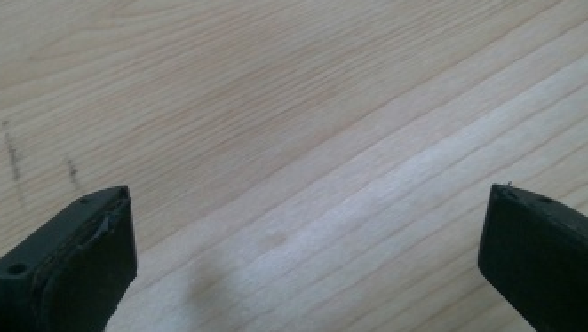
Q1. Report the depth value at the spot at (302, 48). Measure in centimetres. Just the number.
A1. 15.3

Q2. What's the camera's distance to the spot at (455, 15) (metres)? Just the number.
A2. 0.154

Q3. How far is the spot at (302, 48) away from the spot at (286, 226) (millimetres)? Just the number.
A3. 71

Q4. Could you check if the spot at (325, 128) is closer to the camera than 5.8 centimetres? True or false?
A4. False

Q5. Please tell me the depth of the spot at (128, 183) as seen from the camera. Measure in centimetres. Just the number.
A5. 13.5

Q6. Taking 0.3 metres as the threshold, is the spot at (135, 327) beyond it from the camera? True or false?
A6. False

